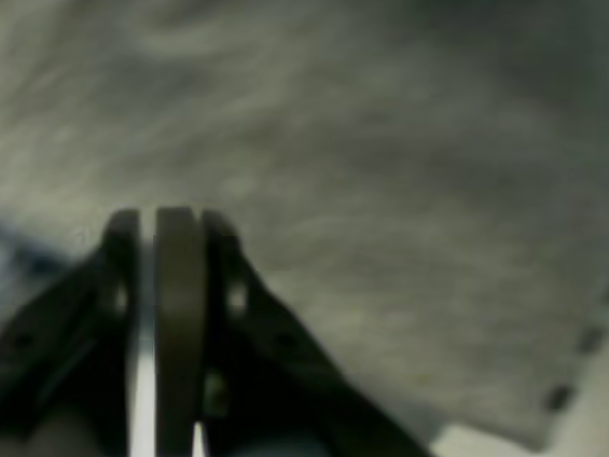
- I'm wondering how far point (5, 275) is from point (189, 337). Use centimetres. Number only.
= 11.2
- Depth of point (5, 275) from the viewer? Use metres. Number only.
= 0.169
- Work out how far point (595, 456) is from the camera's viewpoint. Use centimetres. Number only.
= 25.6
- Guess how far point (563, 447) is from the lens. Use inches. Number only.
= 9.9
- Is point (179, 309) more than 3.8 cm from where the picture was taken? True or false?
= True
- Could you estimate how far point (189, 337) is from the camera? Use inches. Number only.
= 3.4
